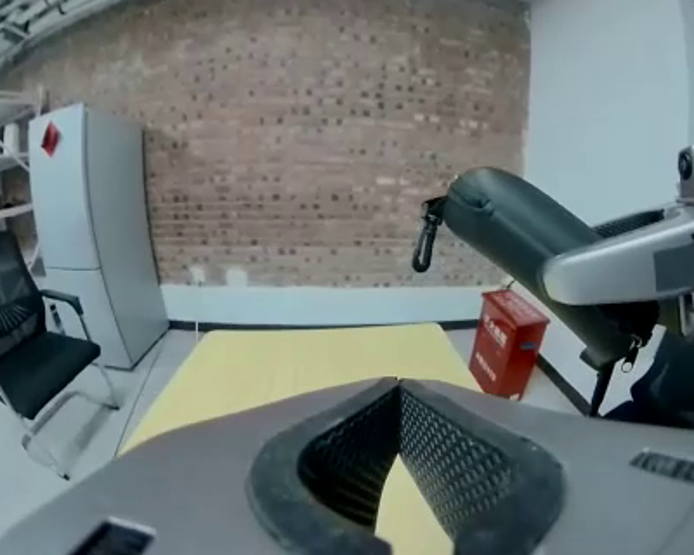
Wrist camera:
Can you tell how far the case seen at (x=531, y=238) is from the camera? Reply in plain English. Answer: The distance from the camera to the case seen at (x=531, y=238) is 11.7 cm.
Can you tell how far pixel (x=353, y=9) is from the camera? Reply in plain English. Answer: The distance from the camera to pixel (x=353, y=9) is 111.7 cm.
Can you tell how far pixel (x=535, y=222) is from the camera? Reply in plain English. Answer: The distance from the camera to pixel (x=535, y=222) is 11.6 cm.
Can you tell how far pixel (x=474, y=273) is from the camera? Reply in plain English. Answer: The distance from the camera to pixel (x=474, y=273) is 176.0 cm.
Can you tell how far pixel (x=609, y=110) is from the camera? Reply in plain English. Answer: The distance from the camera to pixel (x=609, y=110) is 68.4 cm.
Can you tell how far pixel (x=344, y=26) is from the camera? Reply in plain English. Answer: The distance from the camera to pixel (x=344, y=26) is 116.7 cm.
